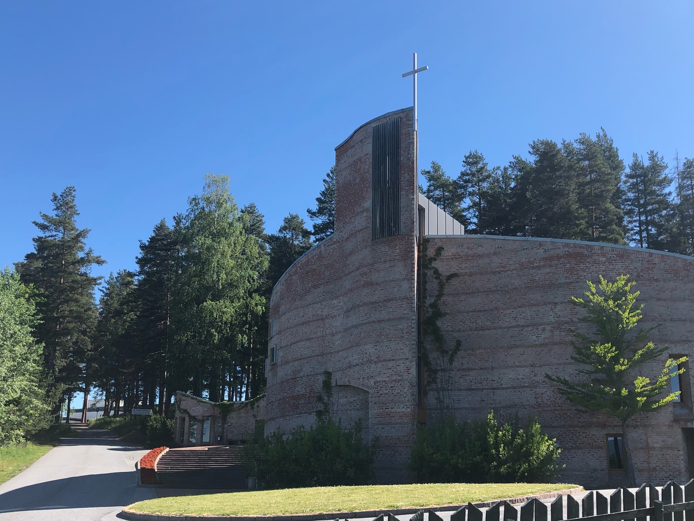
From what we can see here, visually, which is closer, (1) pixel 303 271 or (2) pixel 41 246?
(1) pixel 303 271

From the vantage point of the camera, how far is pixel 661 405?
20923 millimetres

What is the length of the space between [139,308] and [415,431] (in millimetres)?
45042

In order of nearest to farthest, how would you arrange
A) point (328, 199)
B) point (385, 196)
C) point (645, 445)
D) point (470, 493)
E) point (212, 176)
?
point (470, 493) → point (645, 445) → point (385, 196) → point (212, 176) → point (328, 199)

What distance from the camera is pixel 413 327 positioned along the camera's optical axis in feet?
78.9

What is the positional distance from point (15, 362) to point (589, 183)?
139 feet

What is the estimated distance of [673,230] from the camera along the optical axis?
4886 cm

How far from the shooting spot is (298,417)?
29.5 m

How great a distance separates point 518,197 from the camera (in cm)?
5032

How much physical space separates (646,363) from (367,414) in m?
10.5

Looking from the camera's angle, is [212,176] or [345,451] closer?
[345,451]

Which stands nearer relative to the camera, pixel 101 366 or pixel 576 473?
pixel 576 473

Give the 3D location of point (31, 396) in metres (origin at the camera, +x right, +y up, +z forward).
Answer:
(-20.75, -8.97, 43.87)

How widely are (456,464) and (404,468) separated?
2725 millimetres

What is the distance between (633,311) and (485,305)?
17.8 ft

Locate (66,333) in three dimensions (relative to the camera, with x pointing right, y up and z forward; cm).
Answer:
(-2499, -653, 5935)

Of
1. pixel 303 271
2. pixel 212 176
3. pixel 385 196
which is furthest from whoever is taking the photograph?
pixel 212 176

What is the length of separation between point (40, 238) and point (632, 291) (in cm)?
5807

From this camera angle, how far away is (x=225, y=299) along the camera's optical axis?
158 feet

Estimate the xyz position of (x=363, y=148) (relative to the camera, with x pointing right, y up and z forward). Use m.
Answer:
(0.74, 4.83, 27.90)

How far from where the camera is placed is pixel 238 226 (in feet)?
164

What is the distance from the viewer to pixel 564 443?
73.2 ft

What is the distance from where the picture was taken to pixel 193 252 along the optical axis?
50038mm
